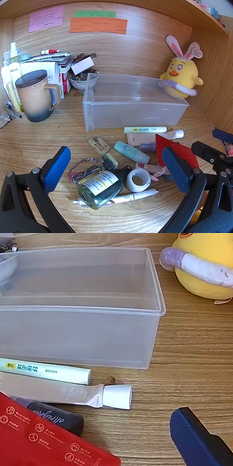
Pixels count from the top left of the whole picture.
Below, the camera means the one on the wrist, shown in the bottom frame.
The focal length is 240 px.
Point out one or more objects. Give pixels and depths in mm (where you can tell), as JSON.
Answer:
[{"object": "pale yellow tube", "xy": [41, 370], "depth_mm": 228}, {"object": "yellow chick plush", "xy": [218, 242], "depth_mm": 262}, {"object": "red pouch", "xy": [31, 454], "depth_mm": 134}, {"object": "clear plastic bin", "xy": [50, 335]}]

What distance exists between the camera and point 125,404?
0.201m

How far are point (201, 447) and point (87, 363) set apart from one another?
0.180 m

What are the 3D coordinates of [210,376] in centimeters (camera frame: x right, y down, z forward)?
(10.3, 2.9, 24.2)

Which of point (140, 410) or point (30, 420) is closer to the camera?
point (30, 420)

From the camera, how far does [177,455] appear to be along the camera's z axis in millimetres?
179

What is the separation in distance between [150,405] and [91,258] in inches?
8.63

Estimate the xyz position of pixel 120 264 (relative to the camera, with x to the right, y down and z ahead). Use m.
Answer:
(0.008, -0.120, 0.326)

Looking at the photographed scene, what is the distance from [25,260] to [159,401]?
274mm

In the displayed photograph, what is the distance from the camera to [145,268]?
323mm

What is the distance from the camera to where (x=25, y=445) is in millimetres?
136

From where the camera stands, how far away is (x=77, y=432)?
0.181m

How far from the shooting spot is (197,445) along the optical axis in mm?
85

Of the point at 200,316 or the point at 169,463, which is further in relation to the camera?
the point at 200,316

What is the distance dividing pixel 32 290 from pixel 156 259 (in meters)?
0.241

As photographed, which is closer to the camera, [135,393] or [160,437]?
[160,437]

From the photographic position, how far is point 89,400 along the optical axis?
7.90 inches

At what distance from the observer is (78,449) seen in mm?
147
